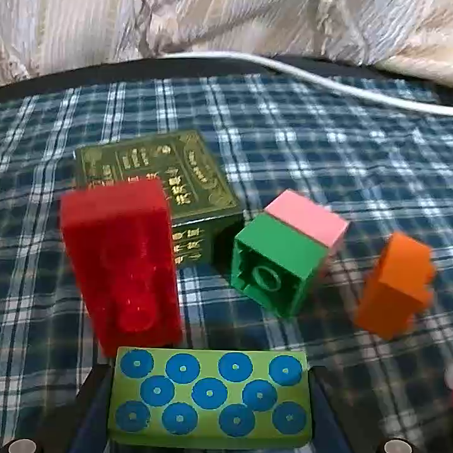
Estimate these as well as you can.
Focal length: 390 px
Prompt: Not the pixel distance, the real one: how far is the green square brick at (275, 262) from the dark green box at (205, 209)? Give it in cm. Roughly is fine. Don't use digits.
Response: Four centimetres

Prompt: Exceeds 2 centimetres in width: the green square brick at (275, 262)? Reply YES or NO.
Response: YES

Prompt: please estimate depth for the red long plastic brick at (117, 228)
Give it in cm. Roughly is fine. Don't use digits.
Response: Eleven centimetres

